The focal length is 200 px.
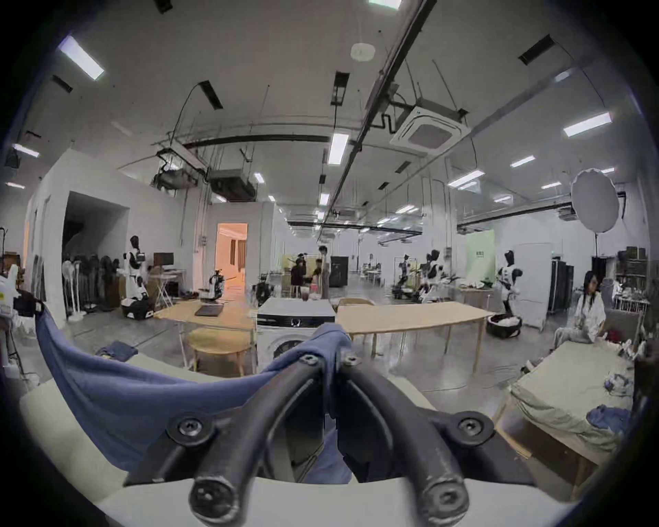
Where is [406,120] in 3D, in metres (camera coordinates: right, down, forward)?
(1.107, -2.065, 2.170)

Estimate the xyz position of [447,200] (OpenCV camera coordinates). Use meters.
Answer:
(4.128, -2.215, 5.813)

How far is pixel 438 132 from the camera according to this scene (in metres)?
2.248

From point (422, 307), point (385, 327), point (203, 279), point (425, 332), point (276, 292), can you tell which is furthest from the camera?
point (203, 279)

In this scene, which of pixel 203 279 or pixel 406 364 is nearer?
pixel 406 364

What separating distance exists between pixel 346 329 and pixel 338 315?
15.29 inches

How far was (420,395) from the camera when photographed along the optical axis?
794 mm

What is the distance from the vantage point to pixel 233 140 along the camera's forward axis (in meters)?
3.165

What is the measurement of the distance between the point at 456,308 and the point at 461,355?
2.819ft

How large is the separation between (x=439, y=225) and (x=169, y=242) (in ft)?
28.389

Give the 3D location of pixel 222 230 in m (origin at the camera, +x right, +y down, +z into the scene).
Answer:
(-3.711, -1.172, 6.082)

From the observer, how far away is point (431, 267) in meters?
3.815

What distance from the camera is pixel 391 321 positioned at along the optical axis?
1.599 m

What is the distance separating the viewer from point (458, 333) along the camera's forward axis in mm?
2953

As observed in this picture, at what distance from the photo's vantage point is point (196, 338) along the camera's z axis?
5.118 ft

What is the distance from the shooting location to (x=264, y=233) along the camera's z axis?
6.079m

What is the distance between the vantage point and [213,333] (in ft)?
5.733

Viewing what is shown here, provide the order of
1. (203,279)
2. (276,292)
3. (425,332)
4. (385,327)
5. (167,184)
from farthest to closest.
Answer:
(203,279) → (167,184) → (425,332) → (276,292) → (385,327)

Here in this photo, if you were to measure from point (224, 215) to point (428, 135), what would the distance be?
242.85 inches

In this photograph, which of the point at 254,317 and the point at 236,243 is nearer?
the point at 254,317

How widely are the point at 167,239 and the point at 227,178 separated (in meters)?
2.611

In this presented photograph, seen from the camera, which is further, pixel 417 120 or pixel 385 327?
pixel 417 120

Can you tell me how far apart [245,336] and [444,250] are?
625.4 cm
